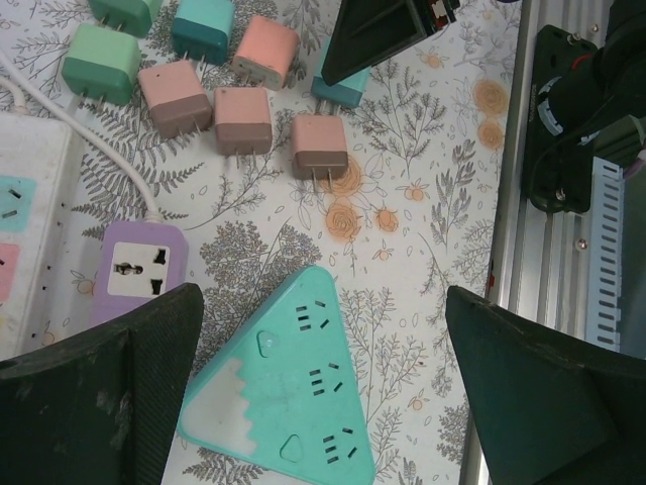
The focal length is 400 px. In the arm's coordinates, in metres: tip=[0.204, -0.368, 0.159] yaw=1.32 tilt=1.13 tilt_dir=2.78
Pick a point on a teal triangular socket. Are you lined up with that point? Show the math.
Teal triangular socket: at (288, 384)
Spot straight below the gripper: (286, 314)
Gap right in the picture ≈ 0.002 m
Gap up in the picture ≈ -0.043 m
Picture right, in the arm's axes = (cos(yaw), sin(yaw)) = (cos(1.32), sin(1.32)) = (0.248, 0.969)
Picture up, in the arm's axes = (-sin(yaw), cos(yaw)) = (-0.969, 0.248)
Move = gap right * picture right + gap up * picture up = 0.002 * (0.248, 0.969) + (-0.043) * (-0.969, 0.248) = (0.042, -0.009) m
New position = tip + move = (0.204, -0.368) + (0.042, -0.009) = (0.246, -0.377) m
Length of the move = sqrt(0.042^2 + (-0.009)^2) = 0.043 m
Lined up (within 0.02 m)? 0.043 >= 0.02, so no
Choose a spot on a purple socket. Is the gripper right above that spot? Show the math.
Purple socket: at (142, 267)
Spot straight below the gripper: (286, 314)
Gap right in the picture ≈ -0.093 m
Gap up in the picture ≈ 0.028 m
Picture right, in the arm's axes = (cos(yaw), sin(yaw)) = (cos(1.32), sin(1.32)) = (0.248, 0.969)
Picture up, in the arm's axes = (-sin(yaw), cos(yaw)) = (-0.969, 0.248)
Move = gap right * picture right + gap up * picture up = -0.093 * (0.248, 0.969) + 0.028 * (-0.969, 0.248) = (-0.050, -0.083) m
New position = tip + move = (0.204, -0.368) + (-0.050, -0.083) = (0.154, -0.451) m
Length of the move = sqrt((-0.050)^2 + (-0.083)^2) = 0.097 m
Lined up (within 0.02 m)? 0.097 >= 0.02, so no
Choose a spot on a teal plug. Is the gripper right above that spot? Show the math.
Teal plug: at (342, 91)
Spot straight below the gripper: (286, 314)
Gap right in the picture ≈ 0.043 m
Gap up in the picture ≈ 0.182 m
Picture right, in the arm's axes = (cos(yaw), sin(yaw)) = (cos(1.32), sin(1.32)) = (0.248, 0.969)
Picture up, in the arm's axes = (-sin(yaw), cos(yaw)) = (-0.969, 0.248)
Move = gap right * picture right + gap up * picture up = 0.043 * (0.248, 0.969) + 0.182 * (-0.969, 0.248) = (-0.166, 0.087) m
New position = tip + move = (0.204, -0.368) + (-0.166, 0.087) = (0.038, -0.281) m
Length of the move = sqrt((-0.166)^2 + 0.087^2) = 0.187 m
Lined up (within 0.02 m)? 0.187 >= 0.02, so no
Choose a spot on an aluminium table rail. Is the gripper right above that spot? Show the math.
Aluminium table rail: at (540, 258)
Spot straight below the gripper: (286, 314)
Gap right in the picture ≈ 0.236 m
Gap up in the picture ≈ 0.057 m
Picture right, in the arm's axes = (cos(yaw), sin(yaw)) = (cos(1.32), sin(1.32)) = (0.248, 0.969)
Picture up, in the arm's axes = (-sin(yaw), cos(yaw)) = (-0.969, 0.248)
Move = gap right * picture right + gap up * picture up = 0.236 * (0.248, 0.969) + 0.057 * (-0.969, 0.248) = (0.003, 0.243) m
New position = tip + move = (0.204, -0.368) + (0.003, 0.243) = (0.207, -0.125) m
Length of the move = sqrt(0.003^2 + 0.243^2) = 0.243 m
Lined up (within 0.02 m)? 0.243 >= 0.02, so no
